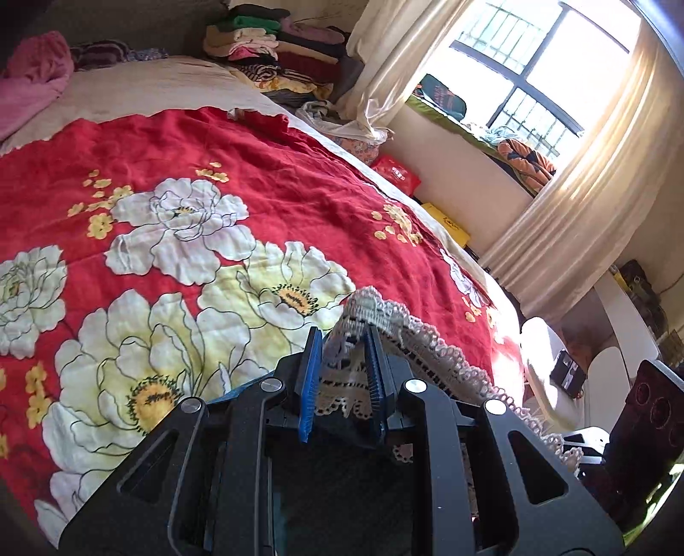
straight-line distance the surface at (342, 60) to the surface at (215, 185) - 180.3 cm
straight-line distance the surface at (265, 94) to the surface at (135, 416) - 161.2 cm
straight-line distance the surface at (539, 116) to the surface at (182, 281) - 251.8 cm
the surface at (182, 281) camera range - 18.7 cm
the surface at (539, 116) distance from viewpoint - 142.3 cm
the surface at (342, 60) camera depth - 141.7 cm
farthest of the surface at (265, 94) and the surface at (548, 200) - the surface at (265, 94)
measured depth of the surface at (215, 185) - 28.4 cm
